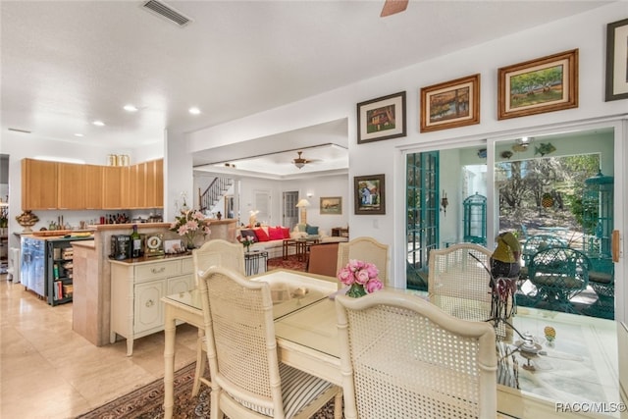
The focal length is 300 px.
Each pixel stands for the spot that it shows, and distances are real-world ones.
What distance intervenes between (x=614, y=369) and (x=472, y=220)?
2.15m

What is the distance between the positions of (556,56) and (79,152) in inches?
296

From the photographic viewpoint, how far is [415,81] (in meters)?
2.85

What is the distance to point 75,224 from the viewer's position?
5.86m

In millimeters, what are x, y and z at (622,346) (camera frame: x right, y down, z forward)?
(1366, 608, 1313)

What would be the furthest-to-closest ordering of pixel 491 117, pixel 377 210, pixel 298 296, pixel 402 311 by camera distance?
pixel 377 210 → pixel 491 117 → pixel 298 296 → pixel 402 311

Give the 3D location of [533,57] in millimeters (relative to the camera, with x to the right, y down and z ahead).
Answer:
(1699, -1179, 2299)

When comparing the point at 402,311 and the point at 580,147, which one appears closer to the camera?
the point at 402,311

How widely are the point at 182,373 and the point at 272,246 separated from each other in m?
5.89

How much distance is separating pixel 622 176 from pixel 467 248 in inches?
47.1

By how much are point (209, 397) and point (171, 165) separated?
149 inches

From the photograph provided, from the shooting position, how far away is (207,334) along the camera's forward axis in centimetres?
148

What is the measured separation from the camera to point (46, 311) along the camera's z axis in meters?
4.02

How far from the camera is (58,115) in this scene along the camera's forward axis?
13.6 ft

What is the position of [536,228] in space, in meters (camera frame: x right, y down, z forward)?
(1.91, 0.16, 2.55)

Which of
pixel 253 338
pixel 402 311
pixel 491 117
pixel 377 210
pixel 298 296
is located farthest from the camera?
pixel 377 210

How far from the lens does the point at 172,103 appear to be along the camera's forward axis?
12.2 feet

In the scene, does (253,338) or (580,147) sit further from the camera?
(580,147)

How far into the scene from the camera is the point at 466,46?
2539 millimetres

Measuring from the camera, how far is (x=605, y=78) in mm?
2037

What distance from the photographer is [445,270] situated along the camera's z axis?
215cm

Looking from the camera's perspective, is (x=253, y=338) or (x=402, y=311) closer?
(x=402, y=311)

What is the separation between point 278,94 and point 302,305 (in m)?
2.58
